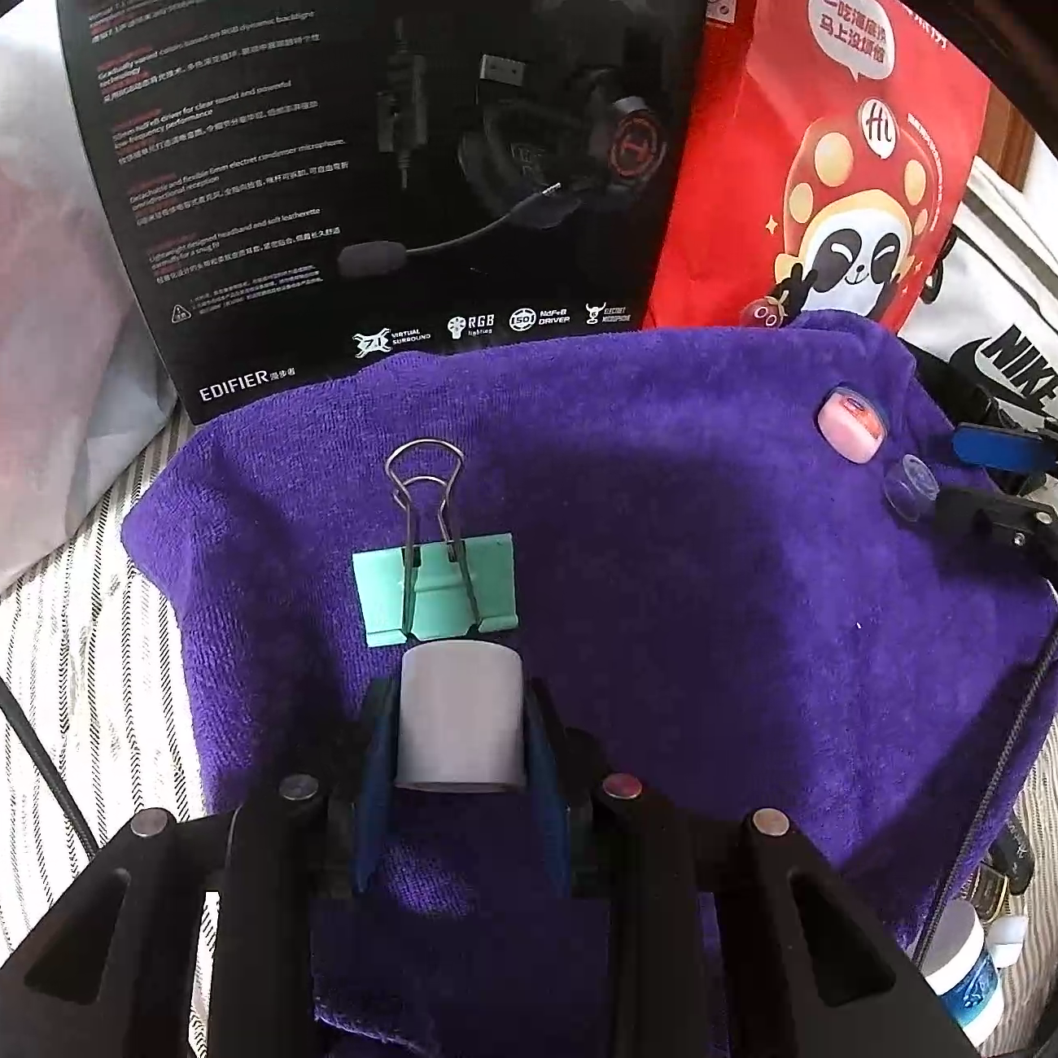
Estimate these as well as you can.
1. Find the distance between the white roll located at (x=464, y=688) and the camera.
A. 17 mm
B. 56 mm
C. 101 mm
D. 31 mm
C
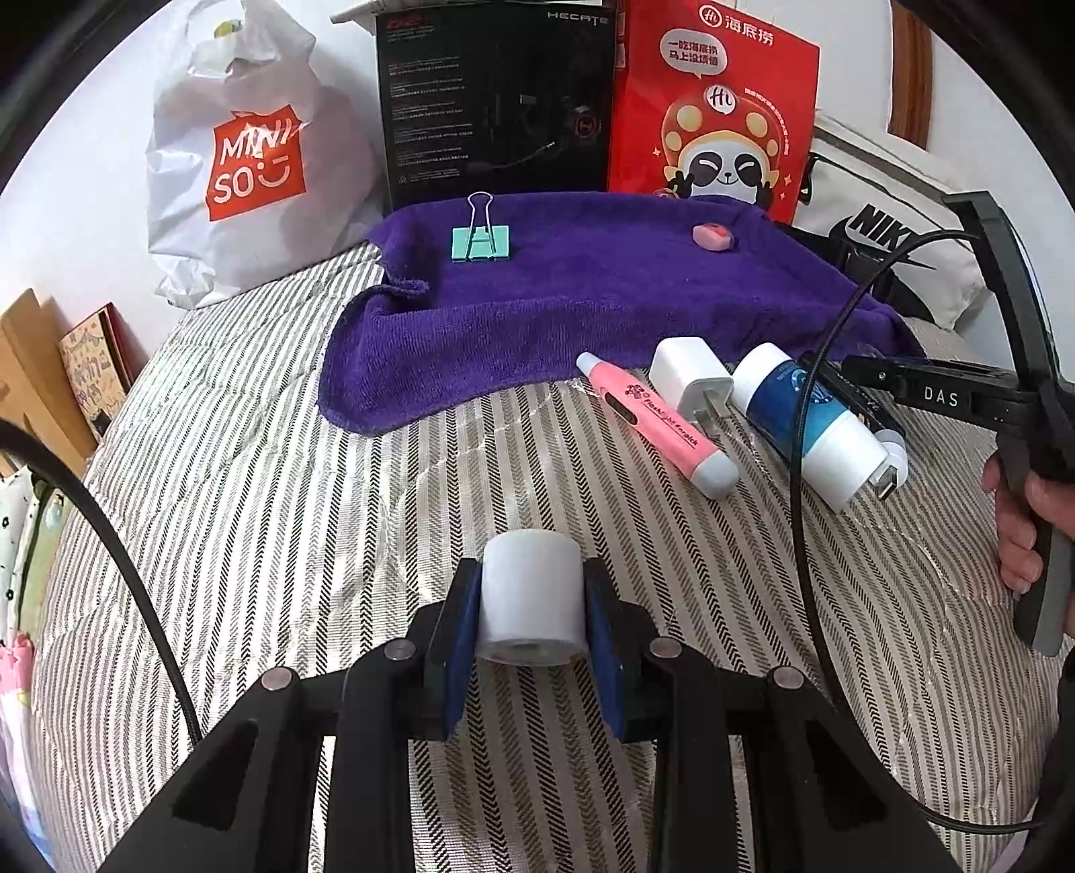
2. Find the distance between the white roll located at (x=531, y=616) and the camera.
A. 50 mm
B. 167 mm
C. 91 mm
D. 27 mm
C
